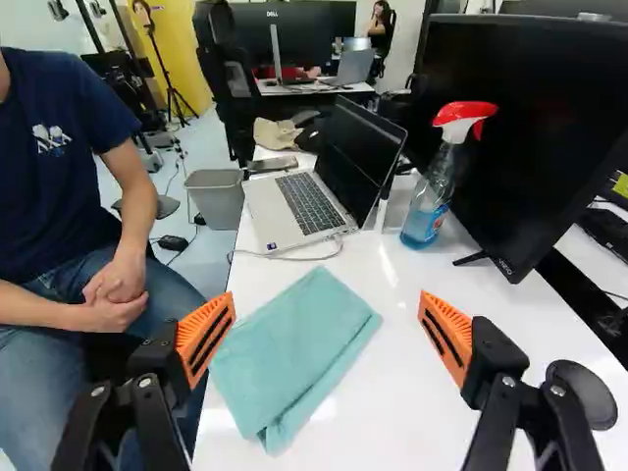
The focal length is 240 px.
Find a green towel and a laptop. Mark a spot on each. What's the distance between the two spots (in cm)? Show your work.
Green towel: at (282, 358), depth ≈ 32.1 cm
Laptop: at (306, 206), depth ≈ 59.5 cm
Difference in the image plane ≈ 25.3 cm
Depth difference = 59.5 - 32.1 = 27.4 cm
Distance = √(difference in the image plane² + depth difference²) = √(25.3² + 27.4²) = 37.3 cm
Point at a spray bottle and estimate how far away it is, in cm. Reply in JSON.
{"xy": [456, 117], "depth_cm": 34.9}
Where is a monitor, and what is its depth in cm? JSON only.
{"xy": [552, 73], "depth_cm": 29.0}
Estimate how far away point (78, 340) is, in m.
0.568
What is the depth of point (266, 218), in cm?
56.3
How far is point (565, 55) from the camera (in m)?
0.272
